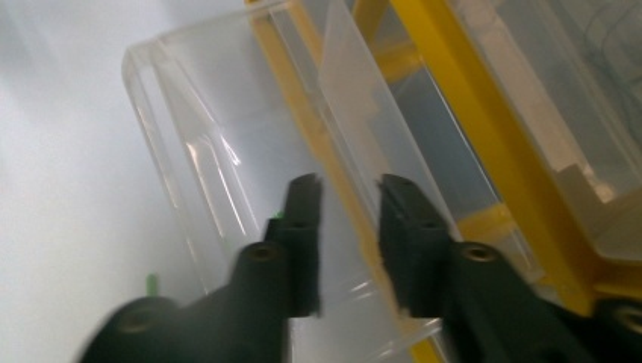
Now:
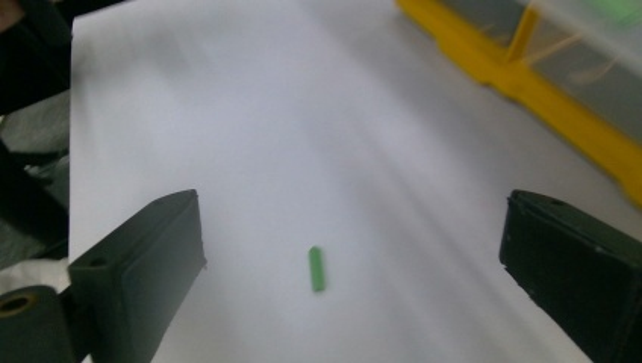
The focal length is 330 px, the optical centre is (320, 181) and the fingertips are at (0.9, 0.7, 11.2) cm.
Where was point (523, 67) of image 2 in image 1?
[326, 140]
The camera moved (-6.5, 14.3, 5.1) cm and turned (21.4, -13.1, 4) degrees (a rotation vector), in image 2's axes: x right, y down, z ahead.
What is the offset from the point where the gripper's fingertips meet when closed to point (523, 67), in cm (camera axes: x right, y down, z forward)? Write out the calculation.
Match in image 1: (326, 140)
Lens distortion: small
Corrected for the turn = (326, 140) rotated by (-21.4, 13.1, -4) degrees = (407, 263)
Parallax in y = 263 - 67 = 196 px
Pixels from centre = 263 - 181 = 82 px
Depth = (focal length * move down - pixels from centre * move ahead) / parallax = (330 * 14.3 - 82 * 5.1) / 196 = (4719 - 418.2) / 196 = 4300.8 / 196 = 21.9 cm
Right of the camera = (x - centre x) * depth / focal length = (523 - 320) * 21.9 / 330 = 13.5 cm
Down from the camera = (y - centre y) * depth / focal length = (67 - 181) * 21.9 / 330 = -7.6 cm
Offset = (right, down, depth) - fingertips = (13.5, -7.6, 21.9) - (0.9, 0.7, 11.2) = (12.6, -8.3, 10.7) cm
Would closing now pinch that exact spot? no
